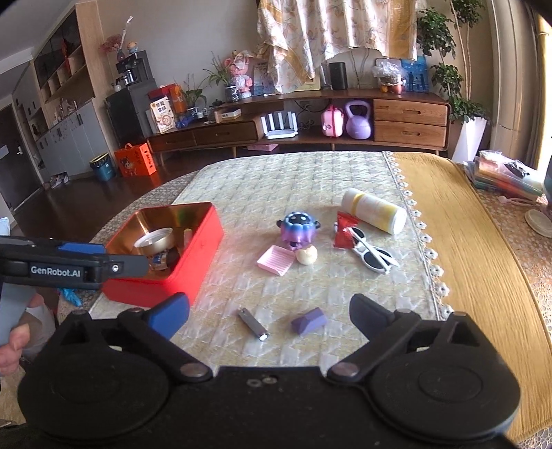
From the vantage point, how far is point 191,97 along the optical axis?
204.9 centimetres

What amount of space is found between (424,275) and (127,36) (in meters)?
3.058

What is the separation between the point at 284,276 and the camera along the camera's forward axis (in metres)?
0.351

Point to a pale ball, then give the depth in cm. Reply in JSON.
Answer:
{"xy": [306, 255], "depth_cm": 34.7}

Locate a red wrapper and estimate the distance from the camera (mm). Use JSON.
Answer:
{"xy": [345, 229], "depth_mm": 350}

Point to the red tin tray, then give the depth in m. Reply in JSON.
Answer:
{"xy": [193, 276], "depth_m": 0.345}

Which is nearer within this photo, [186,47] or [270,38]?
[270,38]

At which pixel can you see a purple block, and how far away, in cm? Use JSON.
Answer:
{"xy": [308, 321], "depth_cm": 27.1}

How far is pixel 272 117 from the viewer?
1818 millimetres

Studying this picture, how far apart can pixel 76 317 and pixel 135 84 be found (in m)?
2.604

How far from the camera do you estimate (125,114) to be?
2028 millimetres

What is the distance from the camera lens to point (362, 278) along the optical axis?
32.3 centimetres

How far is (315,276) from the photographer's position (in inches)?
13.39

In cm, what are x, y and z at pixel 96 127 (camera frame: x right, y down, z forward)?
(-200.2, -124.1, 225.1)

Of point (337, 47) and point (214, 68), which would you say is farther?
point (214, 68)

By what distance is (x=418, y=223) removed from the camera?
382 mm

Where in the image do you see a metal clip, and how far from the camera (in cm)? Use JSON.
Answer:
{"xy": [253, 323], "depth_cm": 29.2}

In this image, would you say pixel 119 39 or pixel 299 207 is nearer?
pixel 299 207

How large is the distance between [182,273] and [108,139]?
2911mm

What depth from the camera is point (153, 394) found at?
0.043 m

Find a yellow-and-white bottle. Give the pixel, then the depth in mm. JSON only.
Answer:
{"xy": [374, 209], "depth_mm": 373}

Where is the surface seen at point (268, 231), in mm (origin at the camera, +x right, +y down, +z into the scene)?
(-4, -7, 436)

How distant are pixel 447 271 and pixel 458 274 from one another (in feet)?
0.060
